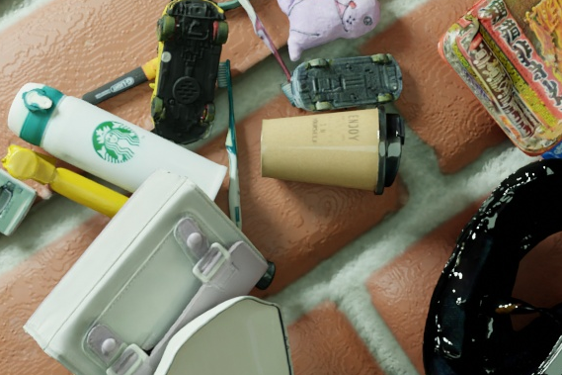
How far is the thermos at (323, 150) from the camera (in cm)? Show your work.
Edge pixels: (261, 132), (402, 152)
Real size parallel to the image plane ≈ 14.6 cm
Size in pixels = sqrt((402 - 261)^2 + (152 - 132)^2) = 142 px
Focal length ≈ 910 px
Distance from the camera = focal length * real size / size in pixels = 910 * 14.6 / 142 = 93.6 cm
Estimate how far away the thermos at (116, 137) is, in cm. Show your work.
Edge pixels: (12, 101), (215, 198)
Real size parallel to the image plane ≈ 23.1 cm
Size in pixels = sqrt((215 - 12)^2 + (198 - 101)^2) = 225 px
Distance from the camera = focal length * real size / size in pixels = 910 * 23.1 / 225 = 93.4 cm
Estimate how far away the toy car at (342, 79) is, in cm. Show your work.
Edge pixels: (282, 88), (402, 77)
Real size parallel to the image plane ≈ 12.7 cm
Size in pixels = sqrt((402 - 282)^2 + (88 - 77)^2) = 121 px
Distance from the camera = focal length * real size / size in pixels = 910 * 12.7 / 121 = 95.5 cm
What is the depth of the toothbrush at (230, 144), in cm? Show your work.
Edge pixels: (223, 61), (238, 225)
Real size parallel to the image plane ≈ 17.5 cm
Size in pixels = sqrt((238 - 223)^2 + (225 - 61)^2) = 165 px
Distance from the camera = focal length * real size / size in pixels = 910 * 17.5 / 165 = 96.5 cm
